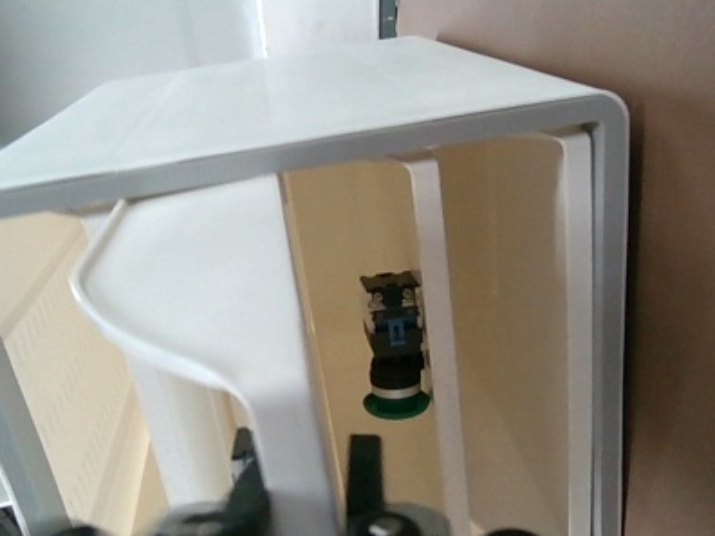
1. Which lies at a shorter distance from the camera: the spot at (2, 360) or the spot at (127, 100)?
the spot at (2, 360)
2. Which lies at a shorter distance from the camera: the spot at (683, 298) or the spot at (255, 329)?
the spot at (255, 329)
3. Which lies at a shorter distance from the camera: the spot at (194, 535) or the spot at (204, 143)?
the spot at (194, 535)
